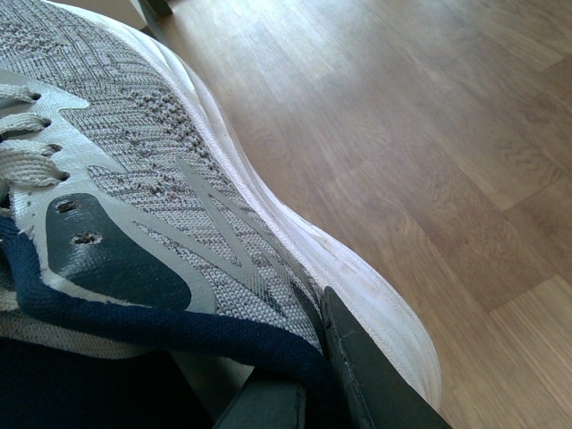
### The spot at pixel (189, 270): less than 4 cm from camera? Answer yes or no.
no

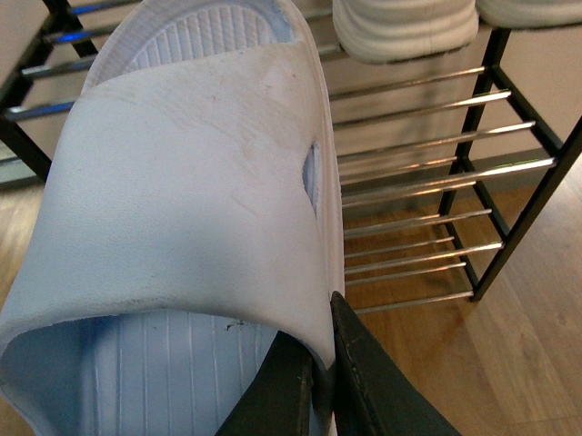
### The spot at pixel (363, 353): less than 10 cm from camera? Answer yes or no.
yes

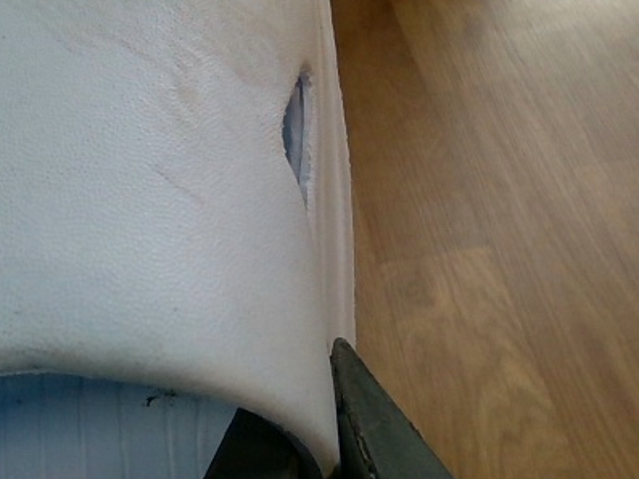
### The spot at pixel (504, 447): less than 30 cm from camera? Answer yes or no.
no

